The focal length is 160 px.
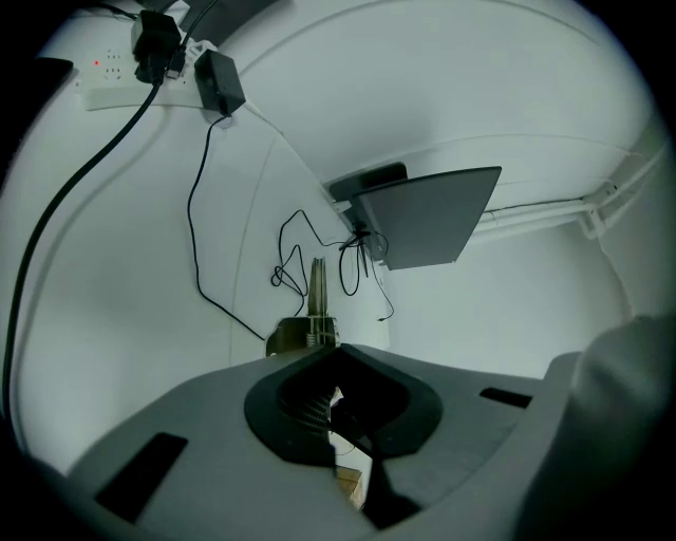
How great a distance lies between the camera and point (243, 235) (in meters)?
0.195

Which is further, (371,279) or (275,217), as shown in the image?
(371,279)

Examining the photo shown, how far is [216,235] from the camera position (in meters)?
0.158

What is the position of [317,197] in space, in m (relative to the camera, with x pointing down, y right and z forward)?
(-0.203, -0.057, 0.428)

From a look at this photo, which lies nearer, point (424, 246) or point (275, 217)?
point (275, 217)

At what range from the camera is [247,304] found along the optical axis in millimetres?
183

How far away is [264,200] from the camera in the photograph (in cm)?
24.0

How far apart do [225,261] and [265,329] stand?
103mm

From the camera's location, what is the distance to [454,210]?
38.2 cm

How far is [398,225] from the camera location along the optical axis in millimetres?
476

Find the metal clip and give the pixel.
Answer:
(314, 300)

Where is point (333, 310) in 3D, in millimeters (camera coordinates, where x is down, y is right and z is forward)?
(105, -11, 394)

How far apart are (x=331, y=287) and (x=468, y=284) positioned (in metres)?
1.191

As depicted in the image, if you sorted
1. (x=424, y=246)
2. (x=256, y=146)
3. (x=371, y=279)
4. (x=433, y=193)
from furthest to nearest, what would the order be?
(x=371, y=279)
(x=424, y=246)
(x=433, y=193)
(x=256, y=146)

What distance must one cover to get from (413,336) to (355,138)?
1.285 meters

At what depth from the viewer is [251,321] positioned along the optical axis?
0.602 ft

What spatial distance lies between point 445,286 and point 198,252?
54.43 inches

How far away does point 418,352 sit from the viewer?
3.509 feet
